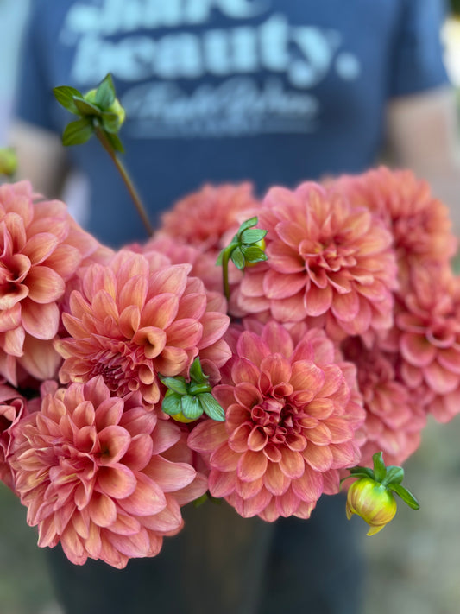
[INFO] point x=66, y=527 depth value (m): 0.46
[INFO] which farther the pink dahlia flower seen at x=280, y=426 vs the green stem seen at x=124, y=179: green stem
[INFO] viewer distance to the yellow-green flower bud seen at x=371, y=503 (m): 0.46
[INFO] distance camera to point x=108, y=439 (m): 0.46
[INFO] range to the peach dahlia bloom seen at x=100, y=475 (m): 0.46
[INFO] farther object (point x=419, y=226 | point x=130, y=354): point x=419, y=226
